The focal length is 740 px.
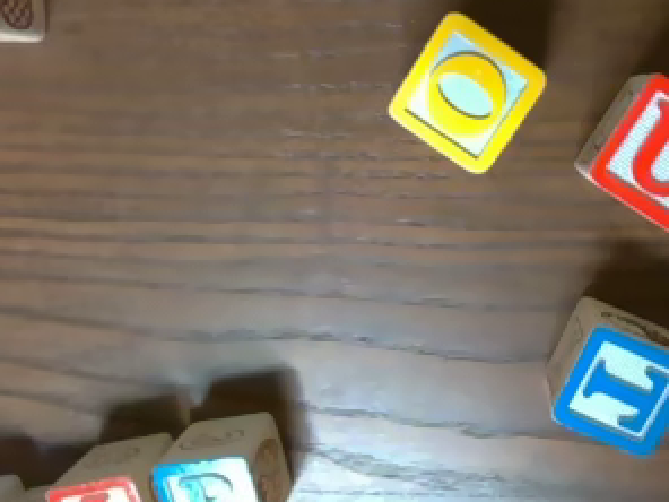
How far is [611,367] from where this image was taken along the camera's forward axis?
0.187 m

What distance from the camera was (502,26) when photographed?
20.5 centimetres

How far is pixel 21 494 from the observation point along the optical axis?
10.41 inches

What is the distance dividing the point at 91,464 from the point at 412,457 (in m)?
0.103

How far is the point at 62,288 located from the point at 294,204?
0.083 m

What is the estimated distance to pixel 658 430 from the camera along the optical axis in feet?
0.615

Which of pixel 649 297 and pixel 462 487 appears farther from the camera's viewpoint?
pixel 462 487

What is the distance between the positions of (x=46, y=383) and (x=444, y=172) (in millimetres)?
151

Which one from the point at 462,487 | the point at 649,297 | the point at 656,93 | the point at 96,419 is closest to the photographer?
the point at 656,93

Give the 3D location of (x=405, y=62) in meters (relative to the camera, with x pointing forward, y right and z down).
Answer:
(0.212, 0.021, -0.053)

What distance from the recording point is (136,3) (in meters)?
0.225

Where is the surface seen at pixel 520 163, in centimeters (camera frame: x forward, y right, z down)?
(21.1, 5.5, -2.5)

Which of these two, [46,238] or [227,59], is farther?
[46,238]

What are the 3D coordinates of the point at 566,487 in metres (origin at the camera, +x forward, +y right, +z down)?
(0.228, 0.076, 0.077)

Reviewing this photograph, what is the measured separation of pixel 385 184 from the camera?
0.723 ft

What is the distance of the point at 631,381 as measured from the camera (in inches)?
7.34

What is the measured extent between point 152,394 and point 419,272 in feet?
0.325

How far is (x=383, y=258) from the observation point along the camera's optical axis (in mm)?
225

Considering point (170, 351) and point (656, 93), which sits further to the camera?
point (170, 351)

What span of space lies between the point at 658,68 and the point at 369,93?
0.082 m

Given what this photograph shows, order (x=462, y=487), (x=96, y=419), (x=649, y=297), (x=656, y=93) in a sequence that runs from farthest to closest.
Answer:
(x=96, y=419)
(x=462, y=487)
(x=649, y=297)
(x=656, y=93)

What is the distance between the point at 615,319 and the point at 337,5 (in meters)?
0.118

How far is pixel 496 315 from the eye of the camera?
22.1 cm
